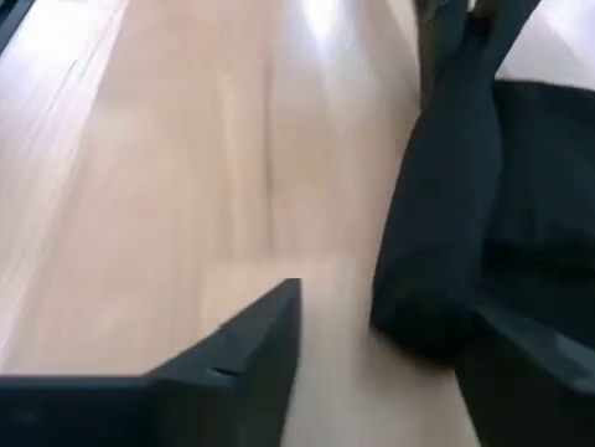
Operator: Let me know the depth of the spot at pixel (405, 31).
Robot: Around 21.2 centimeters.
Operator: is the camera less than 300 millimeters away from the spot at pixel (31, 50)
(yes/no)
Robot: Yes.
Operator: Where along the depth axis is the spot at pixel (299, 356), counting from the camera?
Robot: Around 10.2 centimeters.
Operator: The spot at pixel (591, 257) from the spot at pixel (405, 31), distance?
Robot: Around 15.2 centimeters.
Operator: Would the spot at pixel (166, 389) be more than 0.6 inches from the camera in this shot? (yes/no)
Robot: Yes.
